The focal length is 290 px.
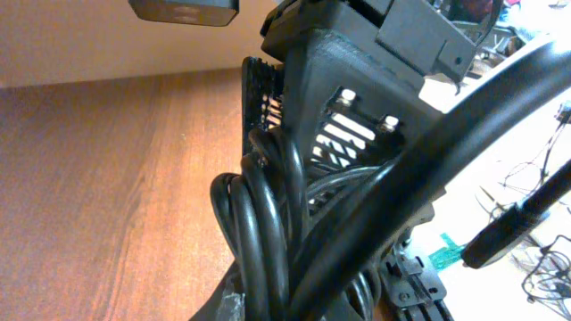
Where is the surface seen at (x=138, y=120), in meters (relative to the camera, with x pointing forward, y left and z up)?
(0.610, 0.312, 0.085)

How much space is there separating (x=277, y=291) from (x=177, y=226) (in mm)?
397

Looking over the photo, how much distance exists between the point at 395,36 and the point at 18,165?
0.67 metres

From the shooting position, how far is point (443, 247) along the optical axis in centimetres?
134.3

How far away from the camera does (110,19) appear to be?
0.64 meters

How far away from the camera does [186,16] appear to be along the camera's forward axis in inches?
5.43

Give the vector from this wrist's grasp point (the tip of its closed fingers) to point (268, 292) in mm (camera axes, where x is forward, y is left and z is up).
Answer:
(-26, 3, 2)

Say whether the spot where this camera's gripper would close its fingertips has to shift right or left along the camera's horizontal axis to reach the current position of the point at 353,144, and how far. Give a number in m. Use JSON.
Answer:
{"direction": "right", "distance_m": 0.028}

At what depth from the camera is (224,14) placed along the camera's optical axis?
0.448ft

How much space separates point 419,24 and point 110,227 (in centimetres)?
47.0

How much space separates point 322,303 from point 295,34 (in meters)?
0.09

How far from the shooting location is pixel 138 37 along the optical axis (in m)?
0.68

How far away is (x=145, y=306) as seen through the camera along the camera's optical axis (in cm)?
34.7

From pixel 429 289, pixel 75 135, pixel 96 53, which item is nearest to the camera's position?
pixel 429 289

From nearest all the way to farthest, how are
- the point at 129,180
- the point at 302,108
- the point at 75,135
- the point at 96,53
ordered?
the point at 302,108 → the point at 129,180 → the point at 75,135 → the point at 96,53

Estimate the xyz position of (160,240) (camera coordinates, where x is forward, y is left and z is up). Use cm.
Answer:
(41.1, 17.9, -11.3)

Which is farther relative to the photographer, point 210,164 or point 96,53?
point 96,53

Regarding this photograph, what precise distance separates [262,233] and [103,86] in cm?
80.1

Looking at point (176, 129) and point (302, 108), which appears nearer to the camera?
point (302, 108)

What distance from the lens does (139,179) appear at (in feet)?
1.62

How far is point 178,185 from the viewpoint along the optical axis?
0.48 metres

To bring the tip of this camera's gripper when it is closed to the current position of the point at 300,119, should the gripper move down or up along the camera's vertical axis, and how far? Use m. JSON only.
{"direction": "up", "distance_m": 0.048}

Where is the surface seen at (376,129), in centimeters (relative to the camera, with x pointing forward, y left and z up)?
(11.2, -3.5, 1.2)

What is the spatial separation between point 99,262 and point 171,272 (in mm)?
102

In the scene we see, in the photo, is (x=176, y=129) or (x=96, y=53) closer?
(x=176, y=129)

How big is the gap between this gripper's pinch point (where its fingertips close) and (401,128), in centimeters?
6.6

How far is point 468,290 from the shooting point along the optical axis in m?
1.22
